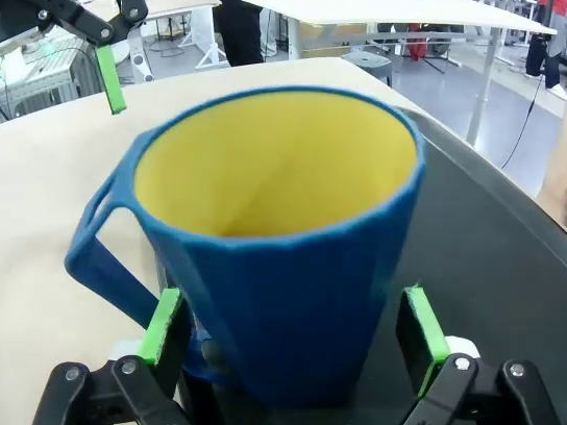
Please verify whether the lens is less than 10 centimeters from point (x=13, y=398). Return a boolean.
false
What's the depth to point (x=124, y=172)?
9.4 centimeters
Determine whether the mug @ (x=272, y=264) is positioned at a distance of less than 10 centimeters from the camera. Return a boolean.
true
